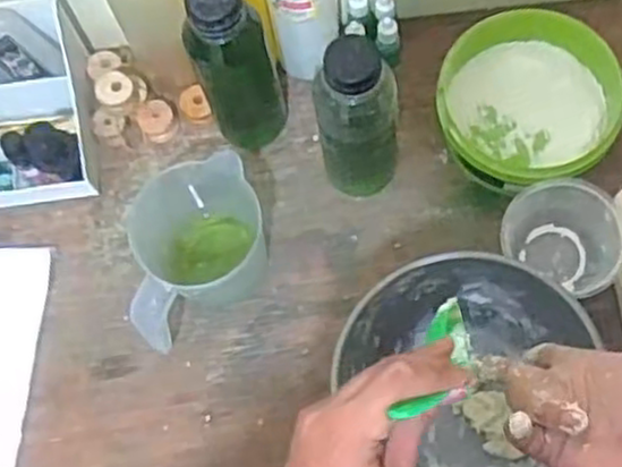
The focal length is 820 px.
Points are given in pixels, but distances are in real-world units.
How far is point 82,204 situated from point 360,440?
1.443 feet

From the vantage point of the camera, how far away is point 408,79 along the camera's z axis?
0.794 m

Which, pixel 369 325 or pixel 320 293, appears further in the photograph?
pixel 320 293

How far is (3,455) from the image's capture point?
0.694 metres

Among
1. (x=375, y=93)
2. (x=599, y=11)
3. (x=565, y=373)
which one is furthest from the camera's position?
(x=599, y=11)

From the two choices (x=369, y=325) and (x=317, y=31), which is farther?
(x=317, y=31)

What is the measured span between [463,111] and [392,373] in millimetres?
405

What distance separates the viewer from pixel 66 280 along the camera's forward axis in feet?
2.440

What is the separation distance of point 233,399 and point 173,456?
67 mm

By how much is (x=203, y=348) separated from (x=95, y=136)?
0.227 metres

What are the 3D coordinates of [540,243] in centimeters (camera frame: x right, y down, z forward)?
(20.4, 0.9, 71.8)

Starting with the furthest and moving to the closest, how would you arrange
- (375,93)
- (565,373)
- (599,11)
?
(599,11) → (375,93) → (565,373)

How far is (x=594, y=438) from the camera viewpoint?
18.76 inches

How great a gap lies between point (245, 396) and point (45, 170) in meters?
0.263

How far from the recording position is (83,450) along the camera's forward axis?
2.265 feet

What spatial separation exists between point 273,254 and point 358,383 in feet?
1.058

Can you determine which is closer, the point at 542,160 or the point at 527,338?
the point at 527,338

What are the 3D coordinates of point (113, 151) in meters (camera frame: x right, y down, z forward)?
(-0.181, -0.075, 0.783)

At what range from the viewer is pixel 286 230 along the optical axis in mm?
744

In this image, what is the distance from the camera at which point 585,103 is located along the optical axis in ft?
2.424

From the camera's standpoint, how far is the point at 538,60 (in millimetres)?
750

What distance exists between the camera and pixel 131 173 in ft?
2.581

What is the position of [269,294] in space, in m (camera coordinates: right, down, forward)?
(-0.036, 0.054, 0.728)
